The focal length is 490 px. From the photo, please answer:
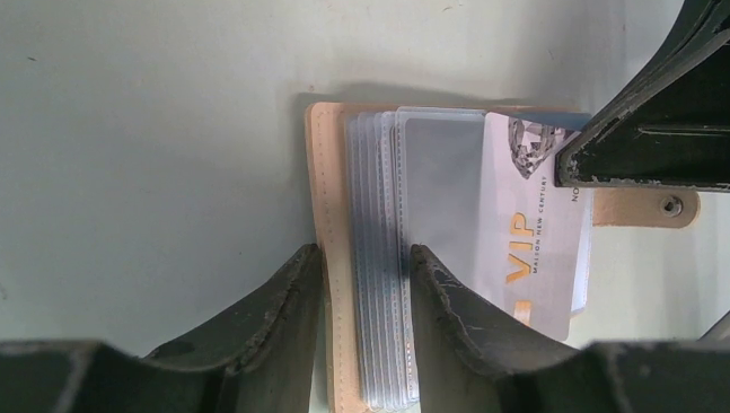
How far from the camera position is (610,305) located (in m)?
0.272

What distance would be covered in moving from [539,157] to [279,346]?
0.473ft

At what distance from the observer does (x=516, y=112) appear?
0.681ft

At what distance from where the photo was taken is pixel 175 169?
0.128 metres

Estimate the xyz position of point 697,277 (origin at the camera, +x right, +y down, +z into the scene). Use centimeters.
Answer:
(24.2, 5.1, 34.8)

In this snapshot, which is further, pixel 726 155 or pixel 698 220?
pixel 698 220

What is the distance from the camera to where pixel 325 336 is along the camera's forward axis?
15.8 centimetres

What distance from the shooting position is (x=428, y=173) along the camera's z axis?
0.157 metres

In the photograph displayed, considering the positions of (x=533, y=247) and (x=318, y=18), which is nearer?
(x=318, y=18)

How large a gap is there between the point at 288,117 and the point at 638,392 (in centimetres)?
12.9

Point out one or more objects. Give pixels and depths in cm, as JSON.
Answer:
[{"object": "pale blue VIP card", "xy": [535, 254], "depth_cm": 19.6}]

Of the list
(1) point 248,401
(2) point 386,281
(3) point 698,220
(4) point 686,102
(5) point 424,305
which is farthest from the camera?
(3) point 698,220

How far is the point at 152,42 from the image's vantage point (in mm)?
123

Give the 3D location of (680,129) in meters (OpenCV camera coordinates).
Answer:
(0.121, -0.030, 0.183)

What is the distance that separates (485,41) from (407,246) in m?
0.100

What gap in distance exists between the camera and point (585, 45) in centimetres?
24.5

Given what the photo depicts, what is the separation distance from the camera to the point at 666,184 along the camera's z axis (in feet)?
0.602

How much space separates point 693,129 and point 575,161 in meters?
0.045
